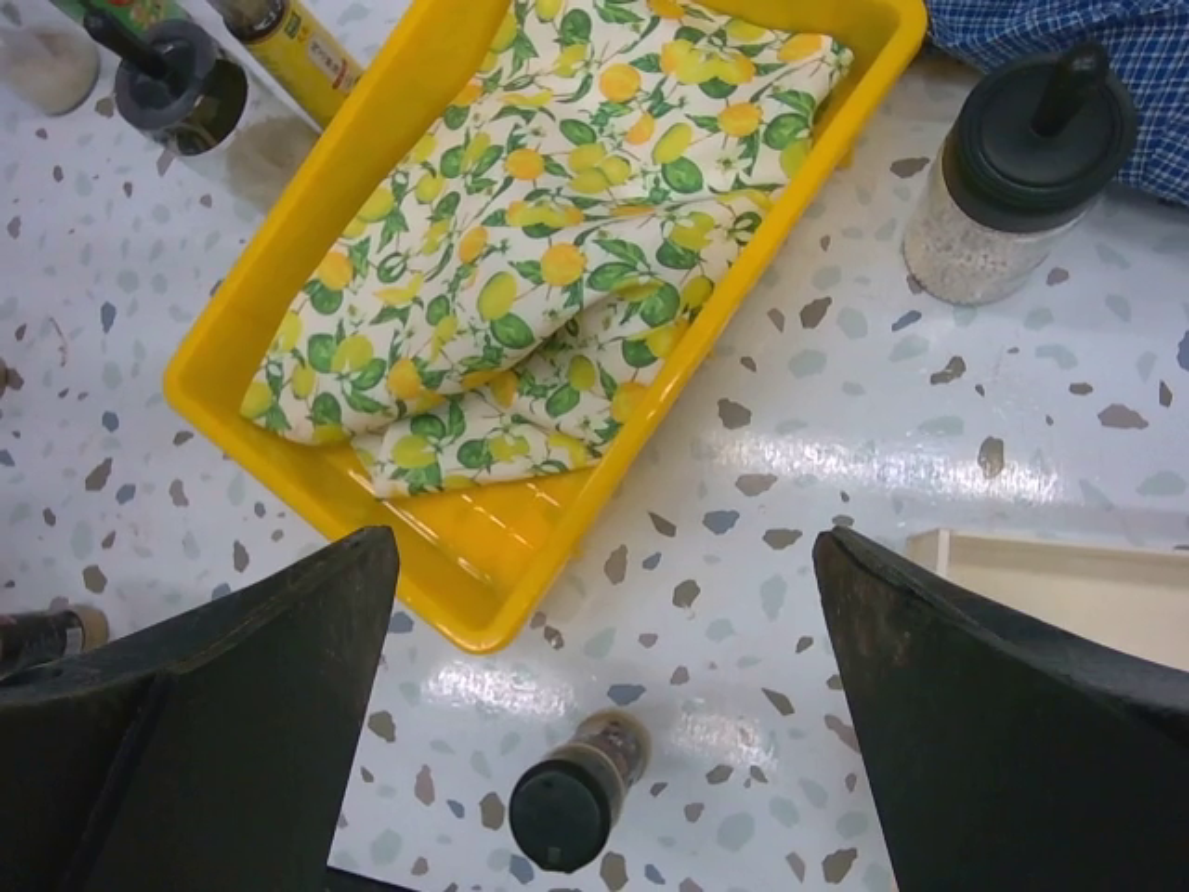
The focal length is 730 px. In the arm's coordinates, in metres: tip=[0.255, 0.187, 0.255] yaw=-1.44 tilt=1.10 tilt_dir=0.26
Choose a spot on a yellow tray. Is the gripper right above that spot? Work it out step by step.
Yellow tray: pixel (485, 549)
Going straight down, the gripper lands at: (721, 583)
Error right in the picture ≈ -0.128 m
Error up in the picture ≈ 0.019 m
Picture right, in the arm's axes = (cos(yaw), sin(yaw)) = (cos(-1.44), sin(-1.44)) = (0.130, -0.991)
Picture up, in the arm's axes = (-sin(yaw), cos(yaw)) = (0.991, 0.130)
Move = error right × picture right + error up × picture up = -0.128 × (0.130, -0.991) + 0.019 × (0.991, 0.130) = (0.002, 0.129) m
Target = tip + move = (0.255, 0.187) + (0.002, 0.129) = (0.257, 0.316) m
Length of the move = √(0.002² + 0.129²) = 0.129 m
Lined up (within 0.02 m)? 0.129 ≥ 0.02, so no
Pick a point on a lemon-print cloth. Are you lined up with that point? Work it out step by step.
Lemon-print cloth: pixel (489, 320)
Going straight down, the gripper lands at: (721, 583)
Error right in the picture ≈ -0.102 m
Error up in the picture ≈ 0.124 m
Picture right, in the arm's axes = (cos(yaw), sin(yaw)) = (cos(-1.44), sin(-1.44)) = (0.130, -0.991)
Picture up, in the arm's axes = (-sin(yaw), cos(yaw)) = (0.991, 0.130)
Move = error right × picture right + error up × picture up = -0.102 × (0.130, -0.991) + 0.124 × (0.991, 0.130) = (0.110, 0.117) m
Target = tip + move = (0.255, 0.187) + (0.110, 0.117) = (0.365, 0.304) m
Length of the move = √(0.110² + 0.117²) = 0.161 m
Lined up (within 0.02 m)? 0.161 ≥ 0.02, so no
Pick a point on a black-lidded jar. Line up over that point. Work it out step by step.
Black-lidded jar: pixel (1043, 134)
Going straight down, the gripper lands at: (721, 583)
Error right in the picture ≈ 0.133 m
Error up in the picture ≈ 0.156 m
Picture right, in the arm's axes = (cos(yaw), sin(yaw)) = (cos(-1.44), sin(-1.44)) = (0.130, -0.991)
Picture up, in the arm's axes = (-sin(yaw), cos(yaw)) = (0.991, 0.130)
Move = error right × picture right + error up × picture up = 0.133 × (0.130, -0.991) + 0.156 × (0.991, 0.130) = (0.172, -0.112) m
Target = tip + move = (0.255, 0.187) + (0.172, -0.112) = (0.427, 0.075) m
Length of the move = √(0.172² + (-0.112)²) = 0.205 m
Already lined up (within 0.02 m)? 0.205 ≥ 0.02, so no
